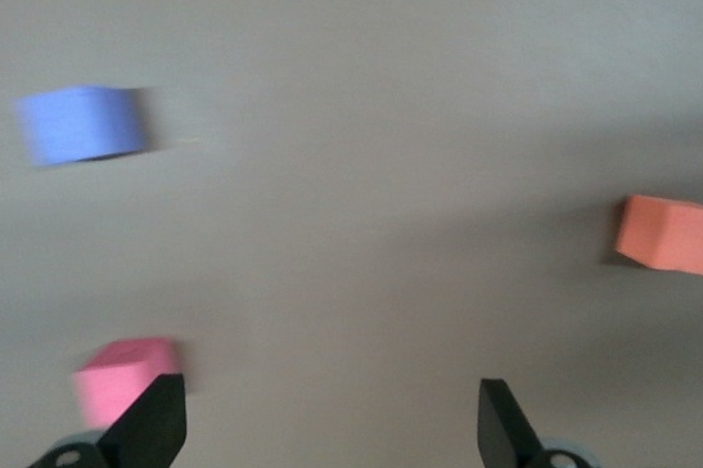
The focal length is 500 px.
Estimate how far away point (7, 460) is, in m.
0.545
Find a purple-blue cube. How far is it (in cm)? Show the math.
Position in the image: (81, 122)
Endpoints: (75, 88), (86, 158)
Apparent size = sqrt((86 - 75)^2 + (158 - 88)^2) = 71 px
True size ≈ 5.8 cm
Depth = focal length * true size / apparent size = 500 * 5.8 / 71 = 40.8 cm
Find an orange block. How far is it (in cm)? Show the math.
Position in the image: (666, 234)
Endpoints: (666, 268), (682, 202)
Apparent size = sqrt((682 - 666)^2 + (268 - 202)^2) = 68 px
True size ≈ 6.1 cm
Depth = focal length * true size / apparent size = 500 * 6.1 / 68 = 44.9 cm
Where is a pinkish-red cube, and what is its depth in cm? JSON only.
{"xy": [109, 382], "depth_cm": 46.4}
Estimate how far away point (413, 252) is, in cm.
50.1
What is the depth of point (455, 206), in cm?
49.2
